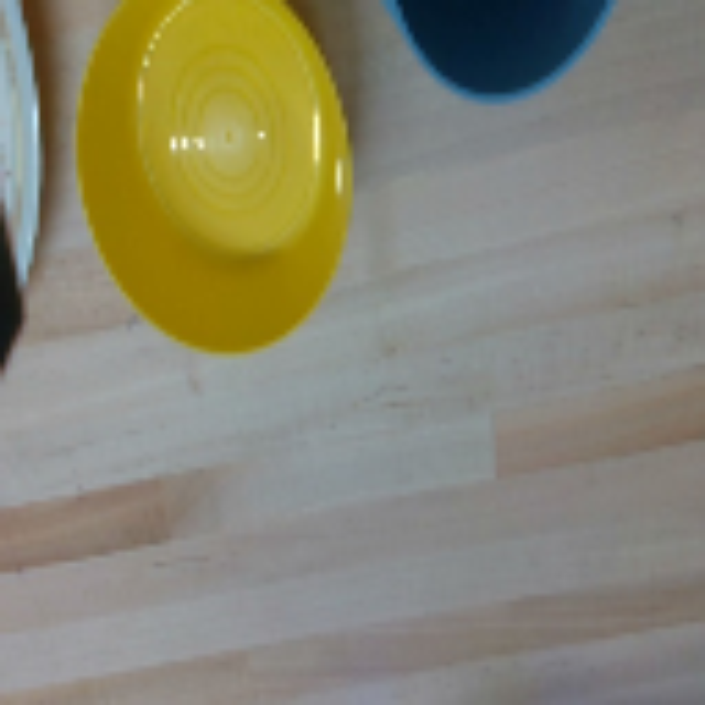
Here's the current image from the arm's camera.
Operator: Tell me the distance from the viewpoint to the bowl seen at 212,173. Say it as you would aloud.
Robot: Thirty-three centimetres
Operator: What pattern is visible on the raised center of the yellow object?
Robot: It has a pattern of concentric rings.
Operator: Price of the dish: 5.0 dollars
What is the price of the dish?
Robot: The dish costs 5.0 dollars.
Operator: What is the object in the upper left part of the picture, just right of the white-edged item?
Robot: A yellow plate or shallow bowl
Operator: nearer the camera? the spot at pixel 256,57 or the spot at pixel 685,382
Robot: The spot at pixel 256,57
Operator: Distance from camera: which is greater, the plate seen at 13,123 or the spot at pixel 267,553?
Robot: The spot at pixel 267,553
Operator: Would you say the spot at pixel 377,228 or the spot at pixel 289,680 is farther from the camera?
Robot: The spot at pixel 289,680
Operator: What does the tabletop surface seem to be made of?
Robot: Light wood planks
